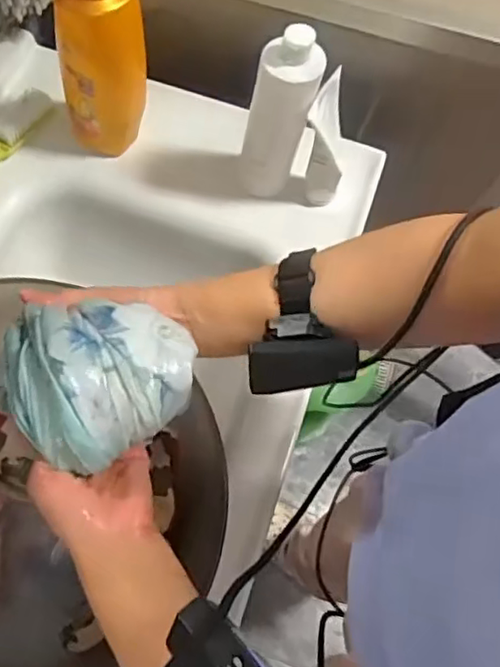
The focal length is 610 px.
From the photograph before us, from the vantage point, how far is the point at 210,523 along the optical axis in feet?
1.88

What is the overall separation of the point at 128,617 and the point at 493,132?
654 millimetres

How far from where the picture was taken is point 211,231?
71.2cm

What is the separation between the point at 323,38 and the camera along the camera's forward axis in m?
0.72

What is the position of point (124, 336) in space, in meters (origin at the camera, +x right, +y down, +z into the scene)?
(-0.087, 0.002, 0.392)

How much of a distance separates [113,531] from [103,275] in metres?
0.46

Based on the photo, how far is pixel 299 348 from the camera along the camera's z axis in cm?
41.3

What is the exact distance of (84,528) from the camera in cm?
38.2

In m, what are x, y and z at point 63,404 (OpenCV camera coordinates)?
(-0.122, 0.045, 0.370)

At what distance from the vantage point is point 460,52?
2.321 ft

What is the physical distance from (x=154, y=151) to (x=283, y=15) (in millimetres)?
216

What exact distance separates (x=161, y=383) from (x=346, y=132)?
1.661 ft

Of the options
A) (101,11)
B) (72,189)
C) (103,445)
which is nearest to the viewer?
(103,445)

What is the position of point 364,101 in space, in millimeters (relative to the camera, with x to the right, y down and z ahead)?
(125, -279, 753)

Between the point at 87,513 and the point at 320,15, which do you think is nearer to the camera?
the point at 87,513

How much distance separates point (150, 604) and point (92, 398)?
5.02 inches

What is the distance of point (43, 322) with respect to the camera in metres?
0.39

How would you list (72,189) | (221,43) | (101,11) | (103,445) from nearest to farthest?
(103,445)
(101,11)
(72,189)
(221,43)

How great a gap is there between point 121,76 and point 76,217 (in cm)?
19.4

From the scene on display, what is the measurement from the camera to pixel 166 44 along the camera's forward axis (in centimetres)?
77.7

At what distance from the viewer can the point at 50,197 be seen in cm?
68.9
